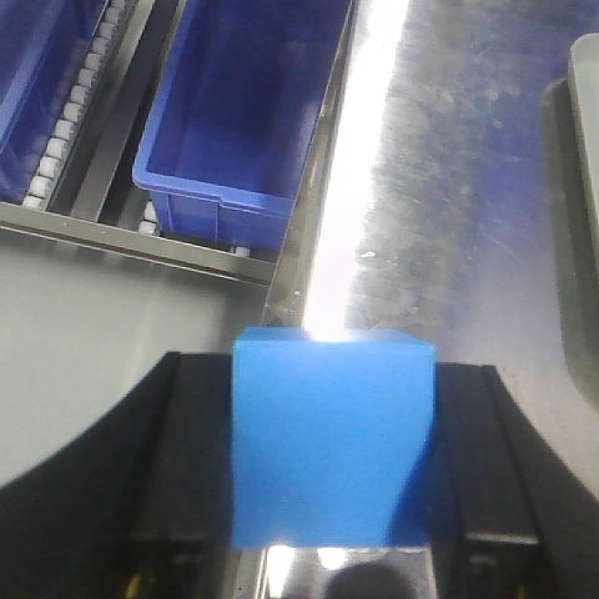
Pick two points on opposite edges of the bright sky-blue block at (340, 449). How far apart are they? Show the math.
Actual size ~ 3.6 cm
Edge pixels: (340, 332), (340, 547)
Size in the image = 547 - 332 = 215 px
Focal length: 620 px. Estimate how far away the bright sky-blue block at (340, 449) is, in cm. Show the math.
Depth = focal length * actual size / size in the image = 620 * 3.6 / 215 = 10.4 cm
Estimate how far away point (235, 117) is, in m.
1.022
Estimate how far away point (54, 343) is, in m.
1.049
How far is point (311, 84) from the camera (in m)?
1.104
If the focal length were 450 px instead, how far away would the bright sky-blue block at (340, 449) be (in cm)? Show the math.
Depth = focal length * actual size / size in the image = 450 * 3.6 / 215 = 7.5 cm
